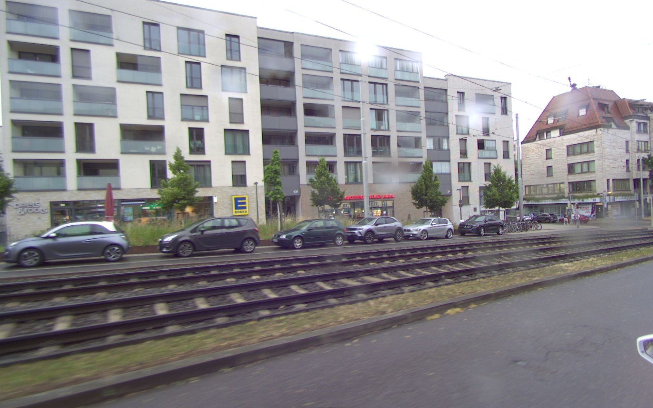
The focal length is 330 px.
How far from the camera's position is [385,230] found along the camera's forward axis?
2022 cm

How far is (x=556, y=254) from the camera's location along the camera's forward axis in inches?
452

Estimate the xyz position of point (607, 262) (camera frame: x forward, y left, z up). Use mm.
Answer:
(9004, -7495, -1440)

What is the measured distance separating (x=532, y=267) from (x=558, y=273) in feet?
2.97

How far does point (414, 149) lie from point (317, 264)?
32.6m

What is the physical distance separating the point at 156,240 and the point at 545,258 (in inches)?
553

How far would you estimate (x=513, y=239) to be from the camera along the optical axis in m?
18.6

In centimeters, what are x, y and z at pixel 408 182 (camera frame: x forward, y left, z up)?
(3158, -754, 221)

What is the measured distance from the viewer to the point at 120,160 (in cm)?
2779

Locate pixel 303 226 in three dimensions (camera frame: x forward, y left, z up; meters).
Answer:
(16.92, 1.26, -0.99)

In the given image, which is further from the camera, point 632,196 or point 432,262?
point 632,196

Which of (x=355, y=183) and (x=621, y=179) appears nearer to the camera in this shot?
(x=355, y=183)

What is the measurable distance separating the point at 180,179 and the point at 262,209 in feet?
32.3

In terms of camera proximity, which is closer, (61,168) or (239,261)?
(239,261)

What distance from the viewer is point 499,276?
720 centimetres

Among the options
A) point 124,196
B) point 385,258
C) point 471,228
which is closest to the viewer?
point 385,258

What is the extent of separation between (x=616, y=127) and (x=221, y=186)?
6527cm

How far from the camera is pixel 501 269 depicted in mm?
8346

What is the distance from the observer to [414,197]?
103 feet

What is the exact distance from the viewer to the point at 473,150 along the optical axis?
1697 inches

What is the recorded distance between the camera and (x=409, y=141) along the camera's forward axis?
137 ft

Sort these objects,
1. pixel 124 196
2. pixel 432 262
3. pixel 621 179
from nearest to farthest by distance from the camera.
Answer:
pixel 432 262
pixel 124 196
pixel 621 179

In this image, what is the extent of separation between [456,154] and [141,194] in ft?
115
